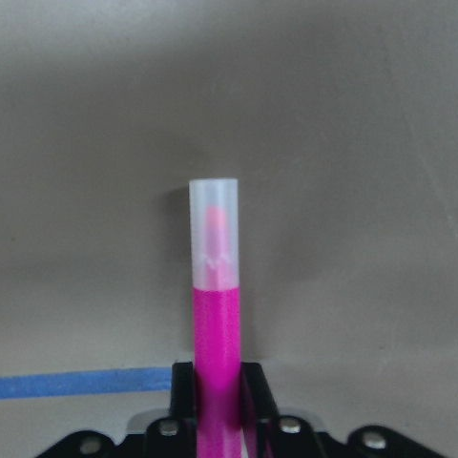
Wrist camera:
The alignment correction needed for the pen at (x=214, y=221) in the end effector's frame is 2 mm left and 62 mm up.
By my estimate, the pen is 143 mm from the camera.
